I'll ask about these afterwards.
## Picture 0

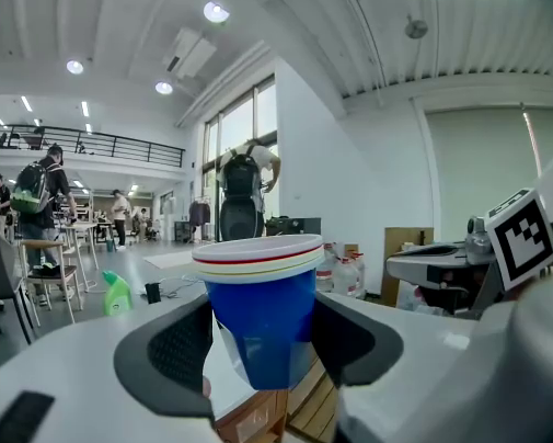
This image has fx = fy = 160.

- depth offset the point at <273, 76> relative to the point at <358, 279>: 5 ft
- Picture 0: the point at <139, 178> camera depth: 16 ft
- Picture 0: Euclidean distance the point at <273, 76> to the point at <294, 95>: 5 ft
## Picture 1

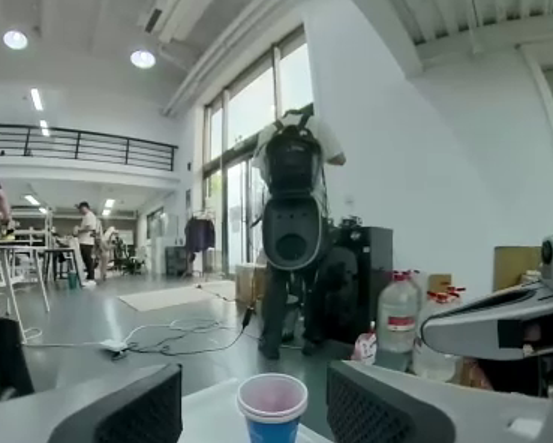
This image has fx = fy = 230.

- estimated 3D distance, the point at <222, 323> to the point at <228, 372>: 3 ft
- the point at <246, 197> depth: 14 ft
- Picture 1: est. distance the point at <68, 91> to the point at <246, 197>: 18 ft
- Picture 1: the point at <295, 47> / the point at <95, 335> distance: 16 ft
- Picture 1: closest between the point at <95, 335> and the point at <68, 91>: the point at <95, 335>
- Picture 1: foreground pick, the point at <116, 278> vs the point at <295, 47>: the point at <295, 47>
